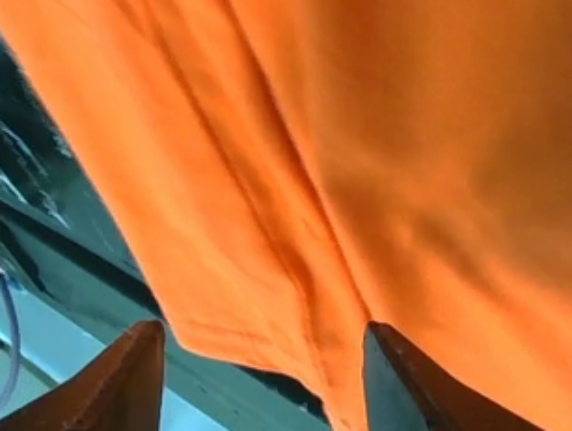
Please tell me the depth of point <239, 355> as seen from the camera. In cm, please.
Around 25.9 cm.
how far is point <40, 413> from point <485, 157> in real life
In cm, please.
About 8.6 cm, straight-line.
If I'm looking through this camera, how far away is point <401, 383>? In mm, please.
Point <401, 383> sits about 106 mm away.
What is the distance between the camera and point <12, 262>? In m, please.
I'd say 0.464 m.
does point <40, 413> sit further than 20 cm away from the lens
No
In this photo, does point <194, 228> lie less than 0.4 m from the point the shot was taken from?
Yes
